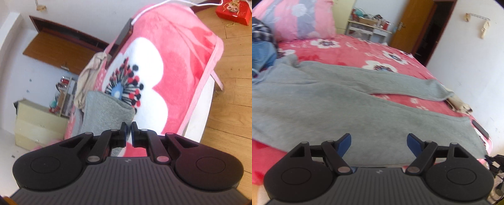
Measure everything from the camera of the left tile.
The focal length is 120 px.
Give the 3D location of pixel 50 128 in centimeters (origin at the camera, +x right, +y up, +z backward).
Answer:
(-167.9, -56.4, -207.9)

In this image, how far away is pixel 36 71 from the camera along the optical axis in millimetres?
2155

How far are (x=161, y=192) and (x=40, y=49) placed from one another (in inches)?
129.84

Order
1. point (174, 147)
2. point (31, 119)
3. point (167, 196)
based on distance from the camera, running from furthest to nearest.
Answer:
point (31, 119), point (174, 147), point (167, 196)

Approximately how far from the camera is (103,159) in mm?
60

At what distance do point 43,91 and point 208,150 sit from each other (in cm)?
303.8

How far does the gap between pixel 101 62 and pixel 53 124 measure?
2.350 meters

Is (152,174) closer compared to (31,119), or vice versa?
(152,174)

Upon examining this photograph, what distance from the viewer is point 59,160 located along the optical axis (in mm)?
52

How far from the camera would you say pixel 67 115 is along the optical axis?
220.3 cm

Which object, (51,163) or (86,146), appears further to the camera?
(86,146)

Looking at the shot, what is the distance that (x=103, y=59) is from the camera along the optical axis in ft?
1.477

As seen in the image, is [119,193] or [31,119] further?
[31,119]

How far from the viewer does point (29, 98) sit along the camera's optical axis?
81.49 inches

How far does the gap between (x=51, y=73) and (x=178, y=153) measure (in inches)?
120.41

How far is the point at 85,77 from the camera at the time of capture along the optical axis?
0.435 m

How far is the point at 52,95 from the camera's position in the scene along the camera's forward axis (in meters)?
2.346

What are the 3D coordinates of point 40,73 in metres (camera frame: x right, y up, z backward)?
(-2.150, 0.698, -2.217)

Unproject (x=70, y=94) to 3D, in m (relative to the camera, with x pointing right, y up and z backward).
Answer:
(-1.254, 0.174, -2.303)

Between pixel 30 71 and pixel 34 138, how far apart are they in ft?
5.299

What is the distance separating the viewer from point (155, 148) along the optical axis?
0.070 metres

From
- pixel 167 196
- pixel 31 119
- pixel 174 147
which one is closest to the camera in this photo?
pixel 167 196

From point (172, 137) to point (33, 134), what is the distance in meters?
2.676
